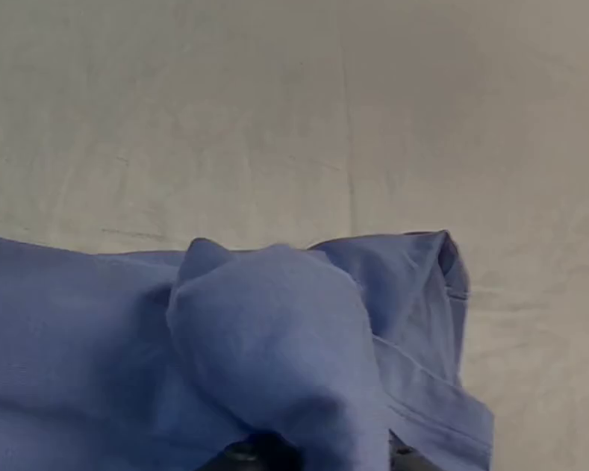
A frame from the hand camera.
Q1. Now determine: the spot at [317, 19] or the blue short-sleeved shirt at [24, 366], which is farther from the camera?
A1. The spot at [317, 19]

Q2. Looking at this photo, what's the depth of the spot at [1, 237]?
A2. About 6 inches

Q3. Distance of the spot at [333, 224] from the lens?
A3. About 7 inches

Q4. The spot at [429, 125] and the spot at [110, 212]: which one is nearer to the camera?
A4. The spot at [110, 212]

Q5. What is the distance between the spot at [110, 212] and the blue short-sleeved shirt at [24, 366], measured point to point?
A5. About 3 inches

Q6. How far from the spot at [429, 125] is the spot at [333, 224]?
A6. About 3 inches

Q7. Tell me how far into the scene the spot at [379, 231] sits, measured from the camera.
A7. About 8 inches

